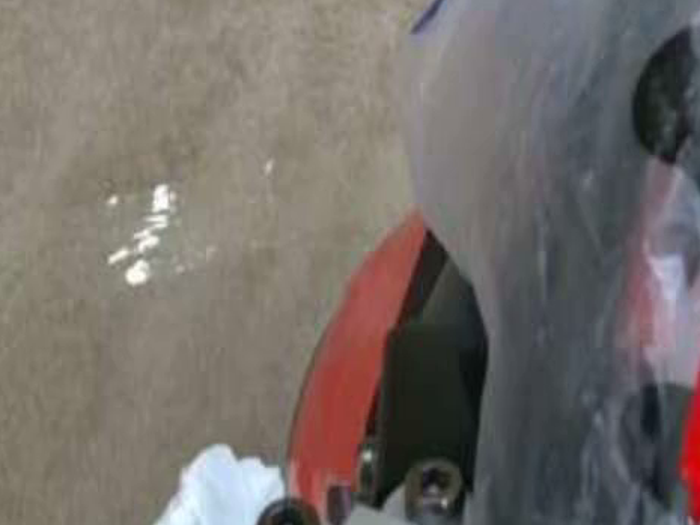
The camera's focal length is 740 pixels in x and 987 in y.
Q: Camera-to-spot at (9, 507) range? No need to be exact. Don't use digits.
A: forty-two centimetres
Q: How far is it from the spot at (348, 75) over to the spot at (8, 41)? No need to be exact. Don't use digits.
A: twenty-two centimetres
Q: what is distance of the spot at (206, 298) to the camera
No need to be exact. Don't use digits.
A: forty-seven centimetres
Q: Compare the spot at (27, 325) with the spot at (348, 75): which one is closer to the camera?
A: the spot at (27, 325)
